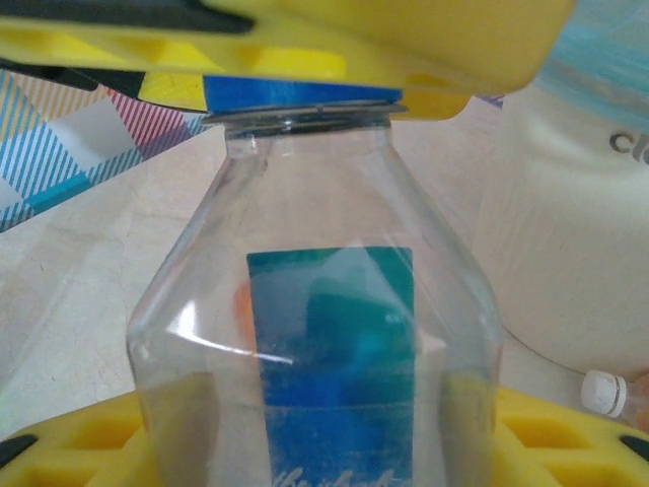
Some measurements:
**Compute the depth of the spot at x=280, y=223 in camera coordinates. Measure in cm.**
6.6

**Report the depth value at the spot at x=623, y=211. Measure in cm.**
20.4

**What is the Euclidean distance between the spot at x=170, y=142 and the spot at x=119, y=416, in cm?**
65.6

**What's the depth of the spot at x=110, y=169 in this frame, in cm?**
62.4

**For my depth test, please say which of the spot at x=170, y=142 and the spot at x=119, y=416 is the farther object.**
spot at x=170, y=142

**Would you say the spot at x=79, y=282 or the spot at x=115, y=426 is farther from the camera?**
spot at x=79, y=282

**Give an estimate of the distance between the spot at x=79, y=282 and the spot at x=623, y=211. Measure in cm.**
50.3

